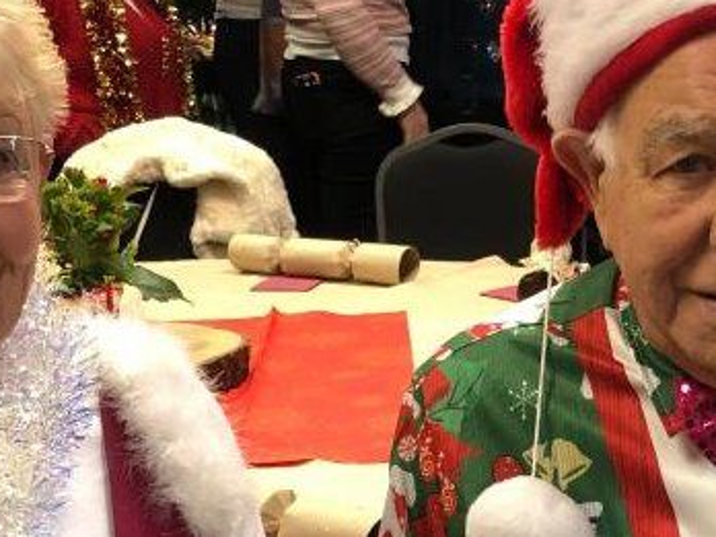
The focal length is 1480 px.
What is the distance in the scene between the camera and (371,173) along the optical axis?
4.18 m

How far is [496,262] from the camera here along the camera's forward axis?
2967mm

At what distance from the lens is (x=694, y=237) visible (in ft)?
3.92

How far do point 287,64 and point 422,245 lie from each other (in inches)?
34.7

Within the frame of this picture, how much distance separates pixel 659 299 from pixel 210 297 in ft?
5.29

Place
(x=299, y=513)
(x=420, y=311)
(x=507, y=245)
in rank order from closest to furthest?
(x=299, y=513) → (x=420, y=311) → (x=507, y=245)

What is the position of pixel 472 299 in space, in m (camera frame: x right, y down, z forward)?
(0.21, 0.06, 2.65)

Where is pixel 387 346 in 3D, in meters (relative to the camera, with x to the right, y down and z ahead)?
(0.05, 0.12, 2.33)

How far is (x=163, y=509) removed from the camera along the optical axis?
122cm

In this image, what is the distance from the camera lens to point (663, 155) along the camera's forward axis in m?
1.20

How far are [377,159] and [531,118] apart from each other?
2807 mm

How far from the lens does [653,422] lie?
126cm

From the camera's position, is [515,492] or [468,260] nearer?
[515,492]

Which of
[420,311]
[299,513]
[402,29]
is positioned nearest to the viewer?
[299,513]

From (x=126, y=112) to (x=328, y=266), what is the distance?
1242 mm

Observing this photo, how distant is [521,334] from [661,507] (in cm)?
20

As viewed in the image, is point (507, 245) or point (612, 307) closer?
point (612, 307)

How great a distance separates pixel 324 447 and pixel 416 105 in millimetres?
2302

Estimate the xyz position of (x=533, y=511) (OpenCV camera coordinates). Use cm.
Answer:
(14, 20, 118)

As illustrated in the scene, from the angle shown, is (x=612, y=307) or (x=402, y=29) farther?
(x=402, y=29)

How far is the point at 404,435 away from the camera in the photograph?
131 centimetres

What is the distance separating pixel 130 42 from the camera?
3889mm

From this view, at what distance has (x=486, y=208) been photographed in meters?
3.51
